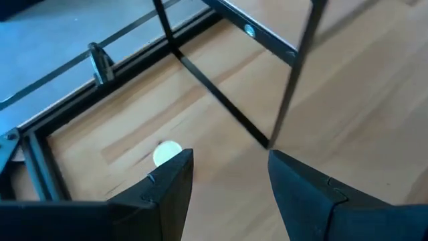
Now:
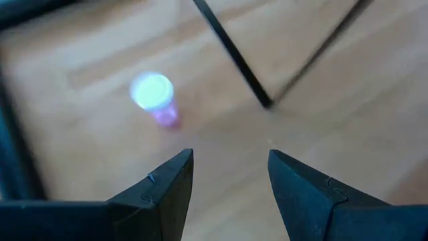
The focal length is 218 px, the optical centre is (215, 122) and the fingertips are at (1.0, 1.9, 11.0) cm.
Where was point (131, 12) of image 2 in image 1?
[144, 94]
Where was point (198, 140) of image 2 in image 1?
[212, 188]
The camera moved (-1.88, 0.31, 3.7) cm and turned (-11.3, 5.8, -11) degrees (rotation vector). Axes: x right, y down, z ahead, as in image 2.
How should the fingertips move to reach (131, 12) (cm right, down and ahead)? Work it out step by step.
Match in image 1: (144, 94)
Lens distortion: small
With the camera's turn undone = (144, 94) rotated by (11.3, -5.8, 11) degrees = (126, 30)
Shift in y = 30 - 12 = 18 px
Pixels from centre = 30 - 122 = -92 px
Depth = (focal length * move down - pixels from centre * move ahead) / shift = (218 * 0.31 - (-92) * 3.7) / 18 = (67.58 - (-340.4)) / 18 = 407.98 / 18 = 22.7 cm
Right of the camera ≈ -8.9 cm
Down from the camera ≈ -11.6 cm
From the fingertips = (right, down, depth) - fingertips = (-8.9, -11.6, 22.7) - (1.0, 1.9, 11.0) = (-9.9, -13.5, 11.7) cm
Would closing now pinch that exact spot? no
